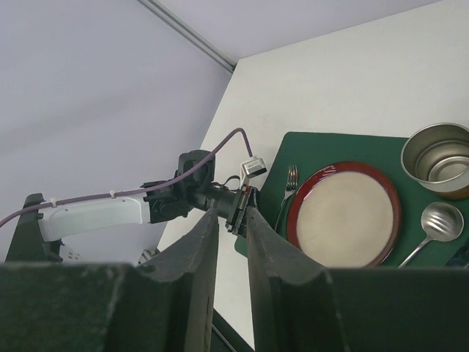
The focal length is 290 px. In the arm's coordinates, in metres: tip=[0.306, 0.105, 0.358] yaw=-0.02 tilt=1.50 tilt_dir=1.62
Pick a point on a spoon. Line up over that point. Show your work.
Spoon: at (442, 220)
Where the gripper would land: (435, 299)
Gap right in the image ≈ 0.042 m
Gap up in the image ≈ 0.084 m
Image right, in the arm's axes = (cos(yaw), sin(yaw)) = (cos(-0.02), sin(-0.02)) = (1.000, -0.020)
Image up, in the arm's axes = (-sin(yaw), cos(yaw)) = (0.020, 1.000)
Move = gap right × image right + gap up × image up = 0.042 × (1.000, -0.020) + 0.084 × (0.020, 1.000) = (0.044, 0.083) m
Goal = tip + move = (0.306, 0.105) + (0.044, 0.083) = (0.350, 0.188) m
Distance to move = √(0.044² + 0.083²) = 0.094 m
Lined up before the move (within 0.02 m)? 0.094 ≥ 0.02, so no
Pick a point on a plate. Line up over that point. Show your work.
Plate: at (344, 213)
Where the gripper would land: (435, 299)
Gap right in the image ≈ -0.084 m
Gap up in the image ≈ 0.145 m
Image right, in the arm's axes = (cos(yaw), sin(yaw)) = (cos(-0.02), sin(-0.02)) = (1.000, -0.020)
Image up, in the arm's axes = (-sin(yaw), cos(yaw)) = (0.020, 1.000)
Move = gap right × image right + gap up × image up = -0.084 × (1.000, -0.020) + 0.145 × (0.020, 1.000) = (-0.081, 0.147) m
Goal = tip + move = (0.306, 0.105) + (-0.081, 0.147) = (0.225, 0.252) m
Distance to move = √((-0.081)² + 0.147²) = 0.168 m
Lined up before the move (within 0.02 m)? 0.168 ≥ 0.02, so no
